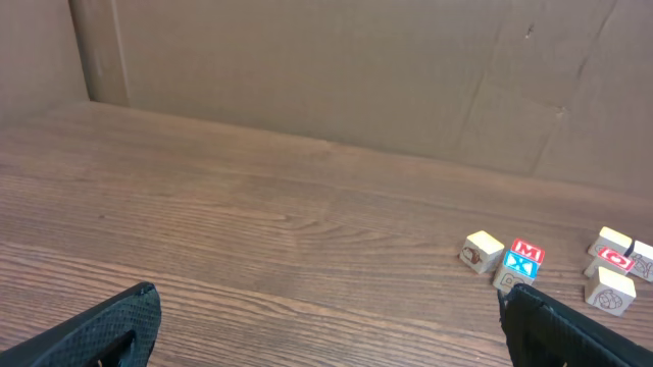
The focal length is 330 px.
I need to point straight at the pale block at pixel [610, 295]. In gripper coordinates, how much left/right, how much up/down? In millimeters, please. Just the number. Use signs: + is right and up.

280, -169

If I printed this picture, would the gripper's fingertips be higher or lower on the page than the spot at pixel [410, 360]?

higher

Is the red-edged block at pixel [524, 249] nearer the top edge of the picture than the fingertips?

yes

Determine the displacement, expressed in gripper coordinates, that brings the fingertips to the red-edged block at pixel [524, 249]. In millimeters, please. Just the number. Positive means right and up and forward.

213, -147, 217

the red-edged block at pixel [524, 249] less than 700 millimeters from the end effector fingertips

yes

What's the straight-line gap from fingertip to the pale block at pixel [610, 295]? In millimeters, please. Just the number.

370

